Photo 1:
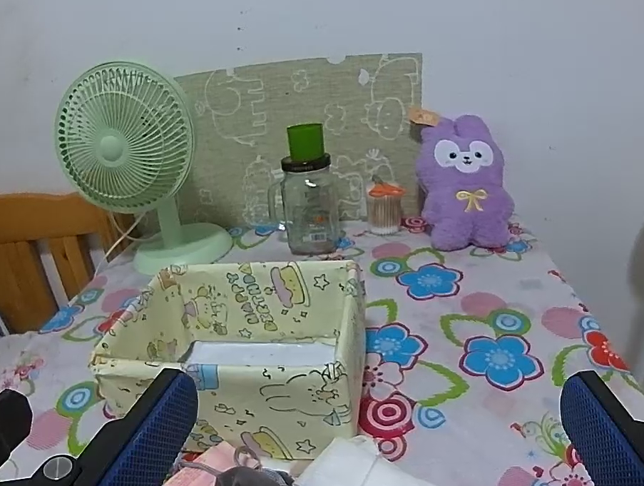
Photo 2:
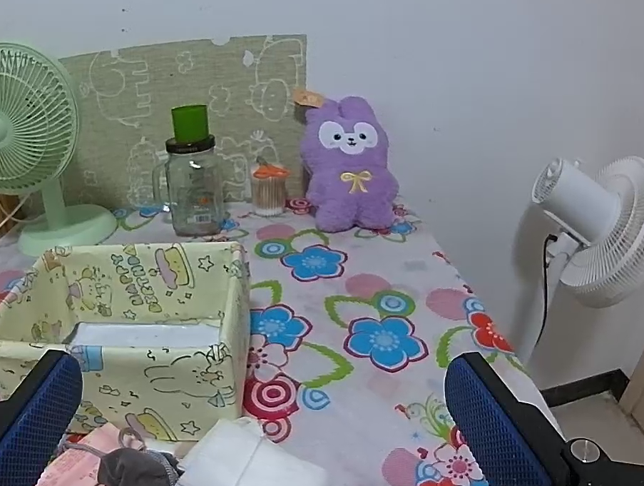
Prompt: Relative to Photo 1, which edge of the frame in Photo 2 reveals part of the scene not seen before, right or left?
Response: Right

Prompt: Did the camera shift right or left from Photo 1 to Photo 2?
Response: Right

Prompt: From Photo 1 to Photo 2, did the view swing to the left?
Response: No

